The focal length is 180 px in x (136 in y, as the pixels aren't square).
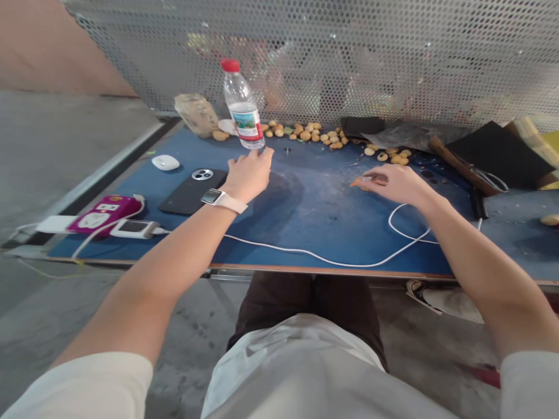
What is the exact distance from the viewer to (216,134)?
55.0cm

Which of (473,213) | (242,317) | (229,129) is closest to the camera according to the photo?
(473,213)

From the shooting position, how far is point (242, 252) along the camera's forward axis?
333mm

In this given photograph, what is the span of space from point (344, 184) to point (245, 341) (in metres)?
0.542

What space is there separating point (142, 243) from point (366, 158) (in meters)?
0.563

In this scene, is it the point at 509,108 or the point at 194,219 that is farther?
the point at 509,108

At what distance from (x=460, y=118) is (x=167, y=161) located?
948 mm

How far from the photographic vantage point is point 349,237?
324 millimetres

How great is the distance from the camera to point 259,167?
34.7 cm

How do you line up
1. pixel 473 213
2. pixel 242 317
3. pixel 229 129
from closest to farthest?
pixel 473 213 → pixel 242 317 → pixel 229 129

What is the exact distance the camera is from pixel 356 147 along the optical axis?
504 millimetres

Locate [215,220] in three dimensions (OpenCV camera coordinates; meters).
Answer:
(-0.098, 0.023, 0.310)

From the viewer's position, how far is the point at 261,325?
1.492 ft

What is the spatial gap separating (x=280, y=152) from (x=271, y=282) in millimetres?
486

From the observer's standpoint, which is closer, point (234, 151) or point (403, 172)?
point (403, 172)

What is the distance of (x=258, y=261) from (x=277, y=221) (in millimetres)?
102

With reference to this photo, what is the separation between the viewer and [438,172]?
411mm

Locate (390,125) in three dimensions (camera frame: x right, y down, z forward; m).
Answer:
(0.319, -0.323, 0.481)

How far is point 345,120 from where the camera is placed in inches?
20.63

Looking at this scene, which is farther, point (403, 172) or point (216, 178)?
point (216, 178)

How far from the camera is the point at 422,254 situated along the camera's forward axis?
28.7cm

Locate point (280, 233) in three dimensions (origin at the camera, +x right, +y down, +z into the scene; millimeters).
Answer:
(4, 60, 345)

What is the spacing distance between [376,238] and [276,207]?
0.711ft
